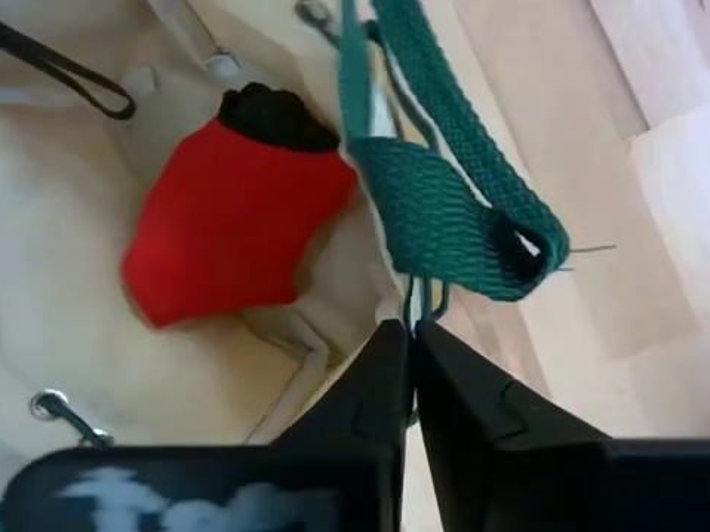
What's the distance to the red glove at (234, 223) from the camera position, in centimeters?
Approx. 19.0 cm.
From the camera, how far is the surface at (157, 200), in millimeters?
Approx. 195 mm.
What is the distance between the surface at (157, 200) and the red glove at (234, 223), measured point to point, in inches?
Approx. 1.3 in.
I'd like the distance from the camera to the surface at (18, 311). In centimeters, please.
Approx. 16.2 cm.
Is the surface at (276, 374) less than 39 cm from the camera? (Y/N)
Y.
